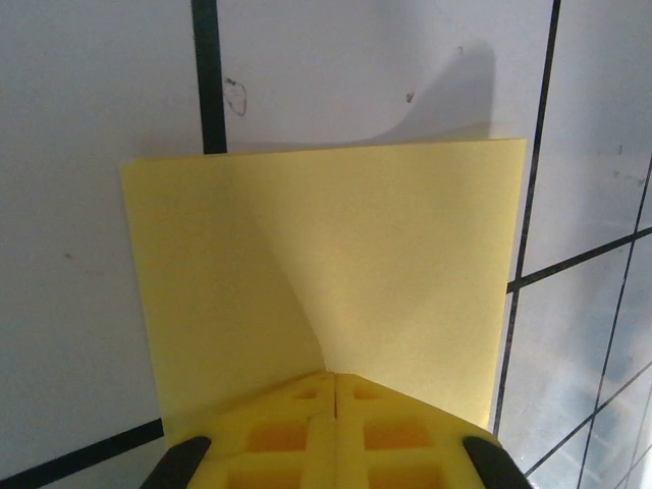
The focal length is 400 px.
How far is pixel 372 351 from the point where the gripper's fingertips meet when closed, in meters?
0.014

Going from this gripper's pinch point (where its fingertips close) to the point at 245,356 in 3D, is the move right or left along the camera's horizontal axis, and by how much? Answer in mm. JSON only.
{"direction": "left", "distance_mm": 17}

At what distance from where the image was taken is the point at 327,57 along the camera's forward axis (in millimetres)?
73

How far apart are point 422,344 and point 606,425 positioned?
0.208m

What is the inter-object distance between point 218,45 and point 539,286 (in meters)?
0.132

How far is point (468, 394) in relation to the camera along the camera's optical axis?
12.6cm

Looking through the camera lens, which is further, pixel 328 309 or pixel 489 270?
pixel 489 270

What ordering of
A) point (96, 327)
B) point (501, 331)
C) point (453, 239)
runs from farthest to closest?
point (501, 331)
point (453, 239)
point (96, 327)

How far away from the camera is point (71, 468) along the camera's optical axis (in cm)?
6.4

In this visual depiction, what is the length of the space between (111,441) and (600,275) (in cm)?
19.2

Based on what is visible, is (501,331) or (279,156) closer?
(279,156)

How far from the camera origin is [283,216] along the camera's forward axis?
0.244 ft

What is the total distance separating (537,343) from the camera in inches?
6.05

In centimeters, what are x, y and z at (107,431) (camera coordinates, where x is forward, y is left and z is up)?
(6.6, 3.6, -3.0)

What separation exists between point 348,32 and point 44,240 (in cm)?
6.1

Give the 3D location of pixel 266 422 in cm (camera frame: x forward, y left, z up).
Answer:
(7.1, 1.0, -3.1)

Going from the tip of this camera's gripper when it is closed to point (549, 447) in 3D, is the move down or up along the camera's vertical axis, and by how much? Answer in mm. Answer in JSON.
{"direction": "down", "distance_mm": 61}

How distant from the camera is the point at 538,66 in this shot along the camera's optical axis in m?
0.111

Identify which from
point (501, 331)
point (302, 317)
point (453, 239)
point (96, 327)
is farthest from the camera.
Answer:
point (501, 331)

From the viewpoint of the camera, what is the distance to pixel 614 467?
0.271 m

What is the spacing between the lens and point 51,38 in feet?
0.164

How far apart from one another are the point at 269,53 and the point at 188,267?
3.8cm

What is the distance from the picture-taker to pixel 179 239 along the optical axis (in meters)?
0.065

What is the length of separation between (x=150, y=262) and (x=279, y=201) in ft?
0.080

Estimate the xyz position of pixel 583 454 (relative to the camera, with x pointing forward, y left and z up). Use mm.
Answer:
(223, -145, -116)

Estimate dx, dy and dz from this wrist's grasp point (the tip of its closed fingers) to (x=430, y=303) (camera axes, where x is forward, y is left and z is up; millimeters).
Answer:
(11, -26, 20)
